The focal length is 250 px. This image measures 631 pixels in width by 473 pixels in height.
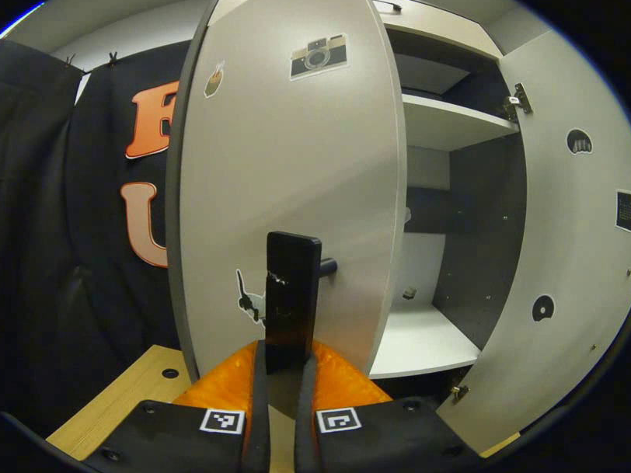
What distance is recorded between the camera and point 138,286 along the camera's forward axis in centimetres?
48.8

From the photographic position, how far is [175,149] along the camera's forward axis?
0.178 m

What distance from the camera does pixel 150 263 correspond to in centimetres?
47.9

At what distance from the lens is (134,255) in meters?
0.476
